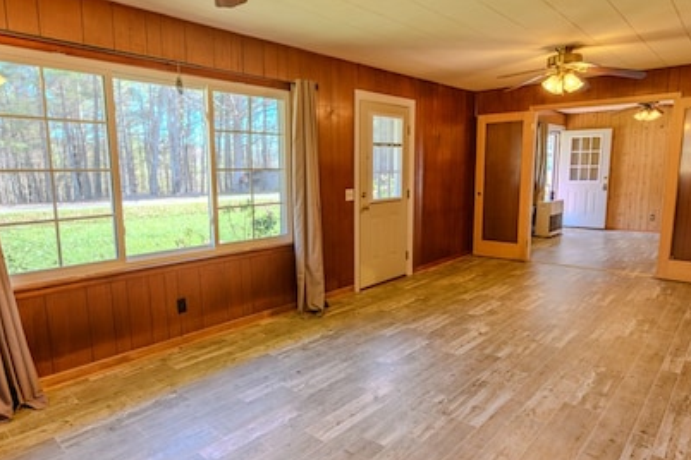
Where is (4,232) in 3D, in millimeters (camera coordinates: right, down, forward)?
(-1964, 18, 2633)

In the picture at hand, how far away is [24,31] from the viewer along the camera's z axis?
2598 mm

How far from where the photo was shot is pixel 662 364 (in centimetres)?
304

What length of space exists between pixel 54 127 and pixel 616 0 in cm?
359

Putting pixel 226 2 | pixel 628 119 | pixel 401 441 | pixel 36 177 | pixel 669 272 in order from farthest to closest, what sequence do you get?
pixel 628 119
pixel 669 272
pixel 36 177
pixel 401 441
pixel 226 2

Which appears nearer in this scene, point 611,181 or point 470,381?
point 470,381

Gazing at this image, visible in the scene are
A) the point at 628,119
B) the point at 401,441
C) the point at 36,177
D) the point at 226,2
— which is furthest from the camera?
the point at 628,119

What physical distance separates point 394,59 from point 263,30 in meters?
1.50

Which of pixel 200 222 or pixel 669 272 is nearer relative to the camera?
pixel 200 222

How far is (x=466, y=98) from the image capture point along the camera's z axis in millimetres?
6407

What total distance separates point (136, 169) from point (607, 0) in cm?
329

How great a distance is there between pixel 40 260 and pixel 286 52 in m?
2.49

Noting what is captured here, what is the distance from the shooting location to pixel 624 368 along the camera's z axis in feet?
9.79

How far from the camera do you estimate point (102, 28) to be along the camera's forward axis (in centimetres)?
290

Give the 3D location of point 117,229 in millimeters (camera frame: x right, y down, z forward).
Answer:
(-1548, -2, 3110)

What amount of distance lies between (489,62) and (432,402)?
3.49m

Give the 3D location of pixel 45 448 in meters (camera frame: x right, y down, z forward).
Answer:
(-1.46, 1.07, 2.19)

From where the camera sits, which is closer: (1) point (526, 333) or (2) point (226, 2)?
(2) point (226, 2)

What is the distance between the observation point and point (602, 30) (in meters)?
3.55

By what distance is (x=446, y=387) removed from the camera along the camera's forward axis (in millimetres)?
2765

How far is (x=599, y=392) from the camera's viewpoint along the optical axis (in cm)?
267

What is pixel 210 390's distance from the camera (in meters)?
2.75

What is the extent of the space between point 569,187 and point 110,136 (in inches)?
347
